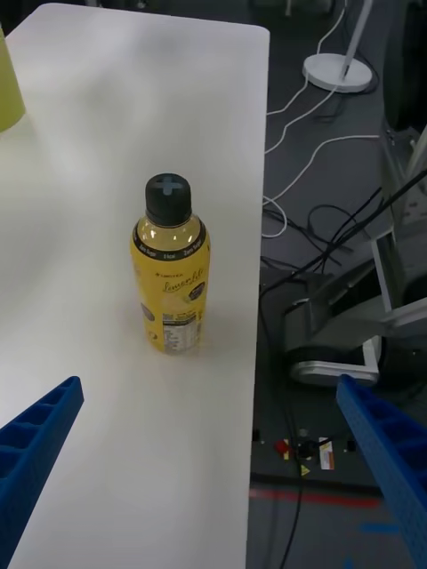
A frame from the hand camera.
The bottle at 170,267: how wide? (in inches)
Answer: The breadth of the bottle at 170,267 is about 2.3 in.
